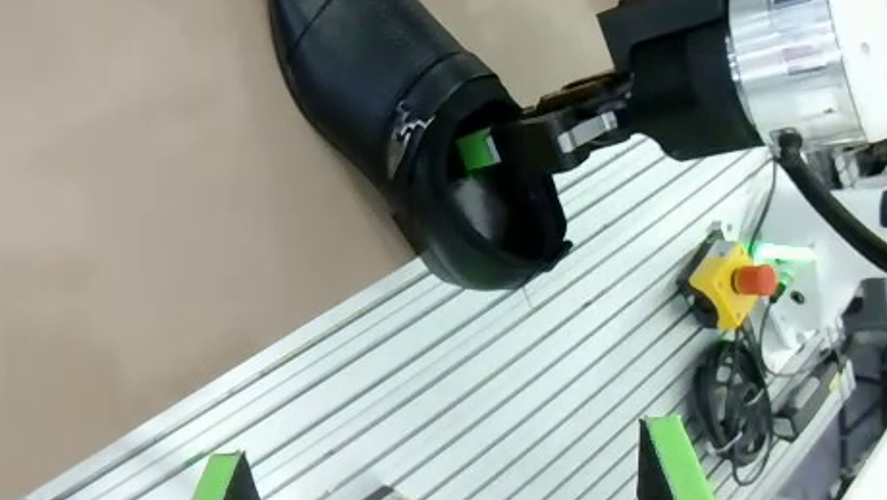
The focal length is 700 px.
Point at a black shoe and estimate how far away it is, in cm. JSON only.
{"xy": [384, 83], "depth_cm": 39.0}
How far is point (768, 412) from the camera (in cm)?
83.8
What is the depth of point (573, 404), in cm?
71.8
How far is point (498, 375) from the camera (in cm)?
66.7
